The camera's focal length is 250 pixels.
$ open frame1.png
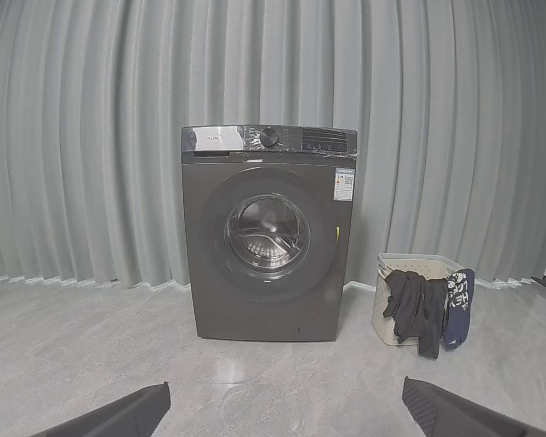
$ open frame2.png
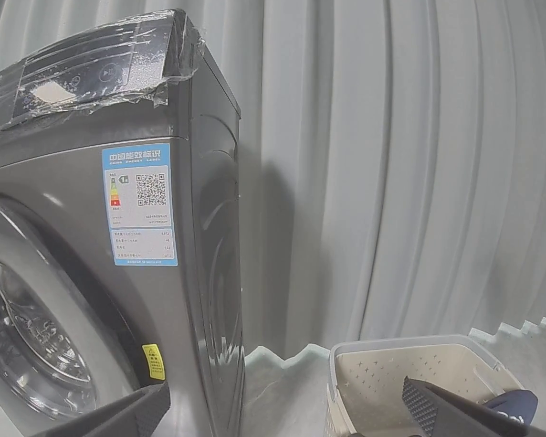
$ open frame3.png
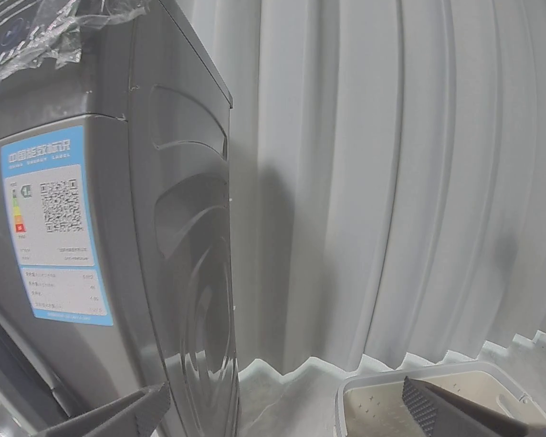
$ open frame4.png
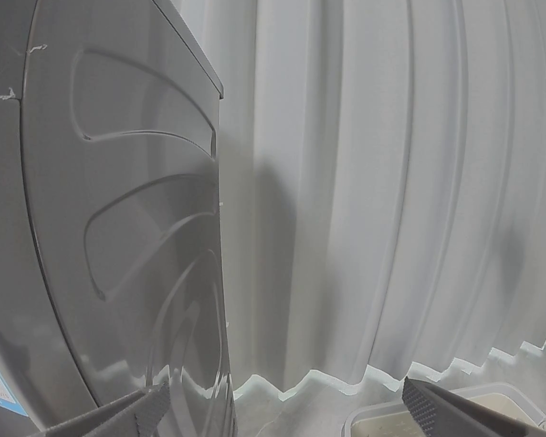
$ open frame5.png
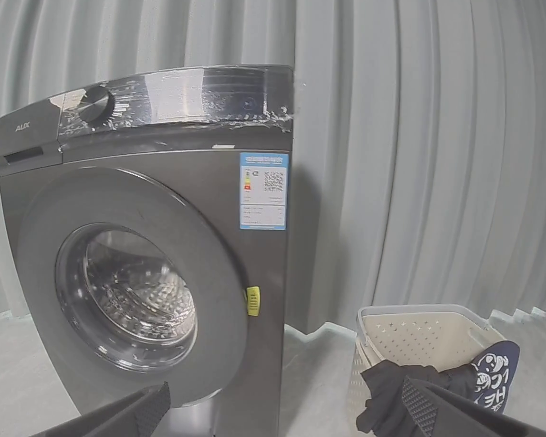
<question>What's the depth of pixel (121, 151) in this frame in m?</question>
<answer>About 0.34 m.</answer>
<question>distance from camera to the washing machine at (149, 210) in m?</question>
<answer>About 0.32 m.</answer>
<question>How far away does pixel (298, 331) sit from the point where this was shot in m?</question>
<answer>About 1.01 m.</answer>
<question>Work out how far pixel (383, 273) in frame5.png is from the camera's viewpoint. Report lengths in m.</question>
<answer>About 1.01 m.</answer>
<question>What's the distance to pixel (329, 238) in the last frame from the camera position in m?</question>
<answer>About 0.93 m.</answer>
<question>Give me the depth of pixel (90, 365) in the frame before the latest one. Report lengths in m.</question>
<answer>About 0.09 m.</answer>
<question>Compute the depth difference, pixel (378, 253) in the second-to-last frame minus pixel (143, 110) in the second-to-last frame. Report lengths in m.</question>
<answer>About 0.45 m.</answer>
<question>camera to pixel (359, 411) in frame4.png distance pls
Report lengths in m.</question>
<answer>About 0.29 m.</answer>
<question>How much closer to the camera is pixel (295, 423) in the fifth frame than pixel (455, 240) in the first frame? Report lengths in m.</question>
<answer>0.85 m.</answer>
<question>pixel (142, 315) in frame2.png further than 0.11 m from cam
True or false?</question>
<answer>True.</answer>
